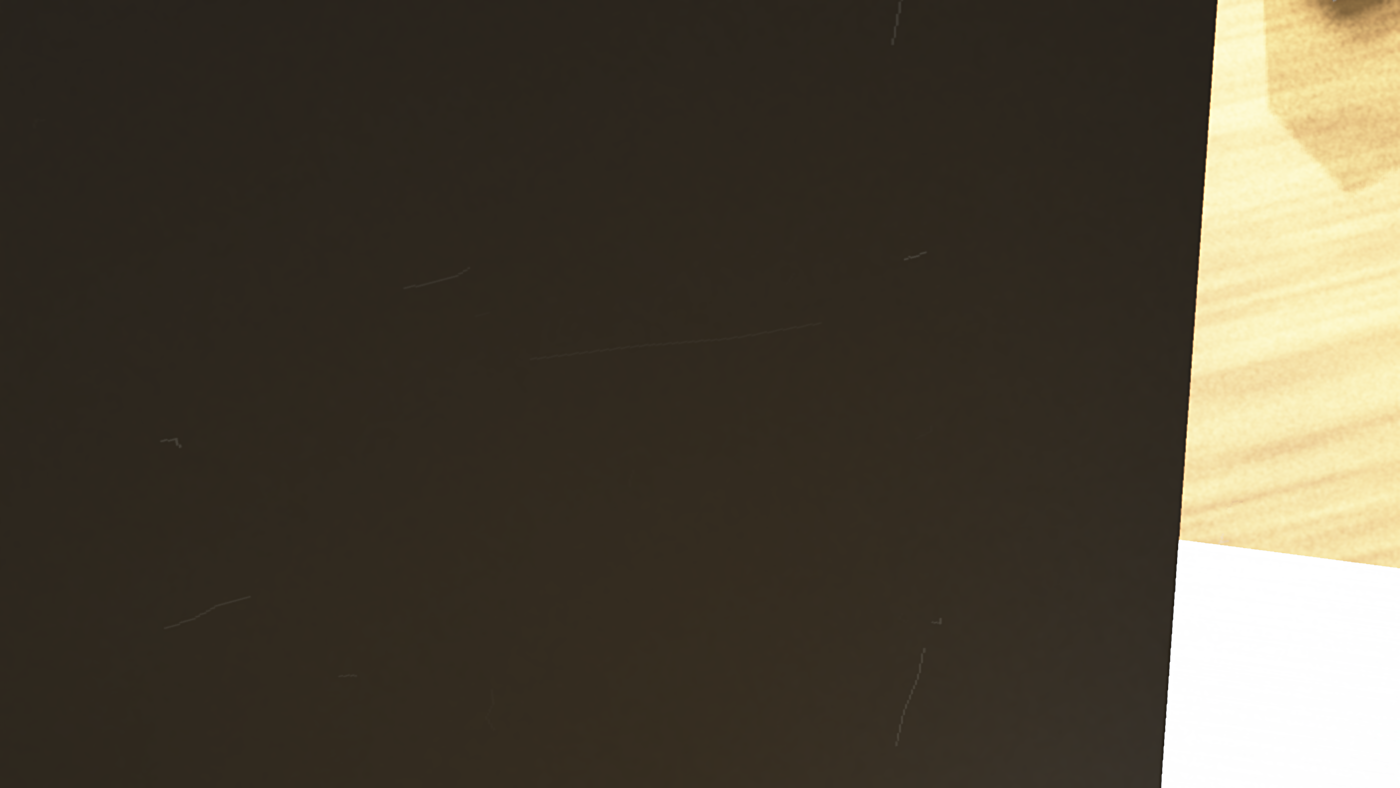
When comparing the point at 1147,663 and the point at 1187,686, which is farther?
the point at 1187,686

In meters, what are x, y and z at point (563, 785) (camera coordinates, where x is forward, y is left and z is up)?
(0.701, 0.019, -0.054)

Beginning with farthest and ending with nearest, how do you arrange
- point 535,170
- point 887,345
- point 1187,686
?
point 1187,686 → point 887,345 → point 535,170

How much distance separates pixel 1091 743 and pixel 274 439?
0.16 m

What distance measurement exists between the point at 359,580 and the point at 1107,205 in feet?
0.35

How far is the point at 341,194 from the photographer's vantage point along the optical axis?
1.936ft

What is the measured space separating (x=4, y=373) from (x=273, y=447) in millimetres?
40

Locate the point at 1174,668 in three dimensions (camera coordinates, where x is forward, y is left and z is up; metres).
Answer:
(0.962, -0.089, -0.052)

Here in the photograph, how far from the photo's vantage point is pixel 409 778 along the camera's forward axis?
68.8 centimetres

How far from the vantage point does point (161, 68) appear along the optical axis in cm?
56.4

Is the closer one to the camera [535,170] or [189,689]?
[535,170]

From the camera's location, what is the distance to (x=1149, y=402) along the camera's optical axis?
2.207 ft

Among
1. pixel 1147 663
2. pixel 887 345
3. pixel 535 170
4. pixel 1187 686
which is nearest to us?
pixel 535 170

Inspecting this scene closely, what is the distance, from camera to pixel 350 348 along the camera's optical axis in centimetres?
61.3

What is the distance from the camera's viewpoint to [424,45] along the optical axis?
1.885 ft

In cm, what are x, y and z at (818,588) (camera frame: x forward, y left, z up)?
(68.3, -1.6, -2.6)

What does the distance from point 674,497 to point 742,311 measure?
3.6 centimetres

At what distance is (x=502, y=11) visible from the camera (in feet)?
1.88

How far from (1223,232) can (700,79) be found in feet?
1.46

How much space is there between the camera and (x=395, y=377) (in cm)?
62.0

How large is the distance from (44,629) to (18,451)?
3.7 cm

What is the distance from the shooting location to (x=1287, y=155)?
1.04m
